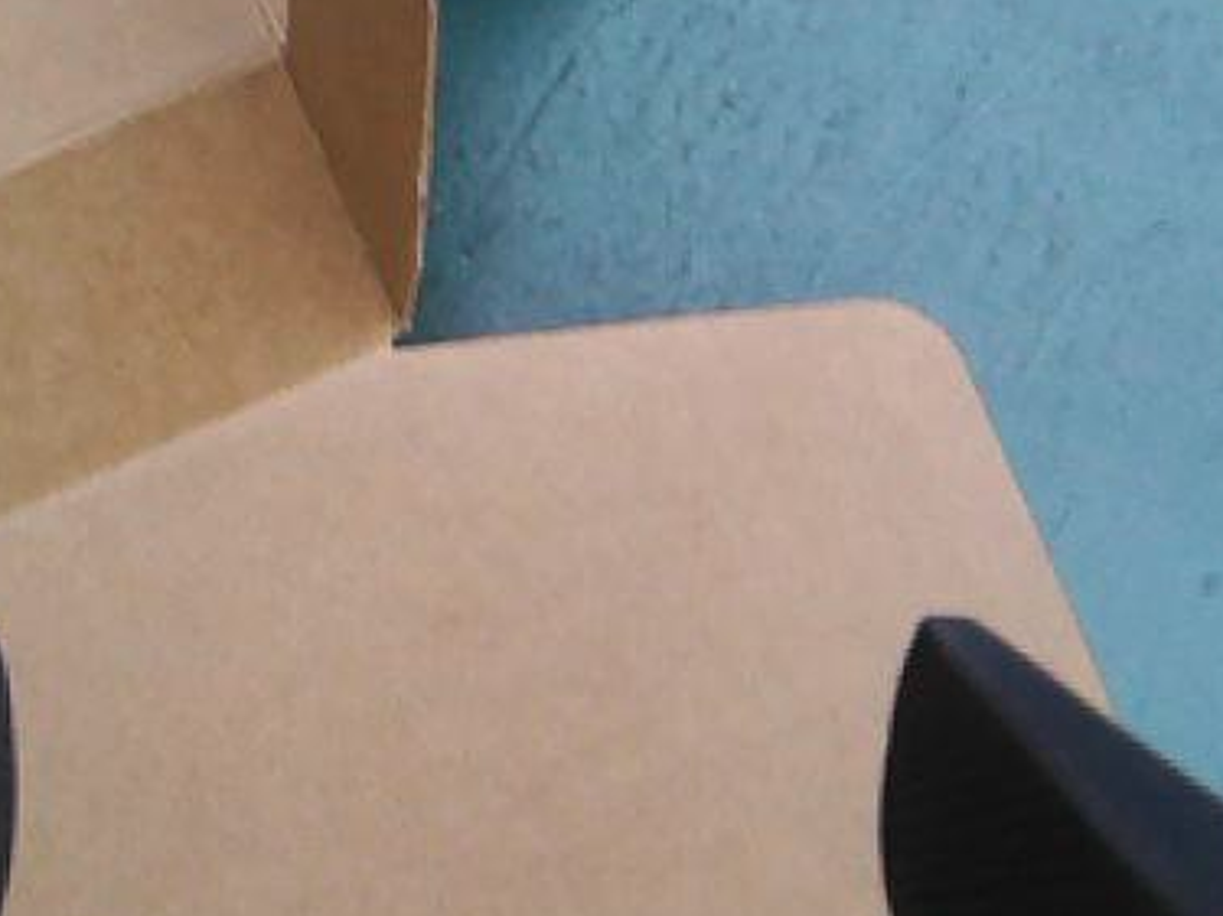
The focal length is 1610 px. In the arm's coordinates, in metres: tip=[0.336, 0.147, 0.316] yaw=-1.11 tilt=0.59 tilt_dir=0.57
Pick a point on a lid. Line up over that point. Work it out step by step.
Lid: pixel (461, 581)
Where the gripper would land: (497, 698)
Gap right in the picture ≈ -0.009 m
Gap up in the picture ≈ 0.025 m
Picture right, in the arm's axes = (cos(yaw), sin(yaw)) = (cos(-1.11), sin(-1.11)) = (0.445, -0.896)
Picture up, in the arm's axes = (-sin(yaw), cos(yaw)) = (0.896, 0.445)
Move = gap right * picture right + gap up * picture up = -0.009 * (0.445, -0.896) + 0.025 * (0.896, 0.445) = (0.018, 0.019) m
Target = tip + move = (0.336, 0.147) + (0.018, 0.019) = (0.354, 0.166) m
Distance to move = sqrt(0.018^2 + 0.019^2) = 0.026 m
Already lined up (within 0.02 m)? 0.026 >= 0.02, so no
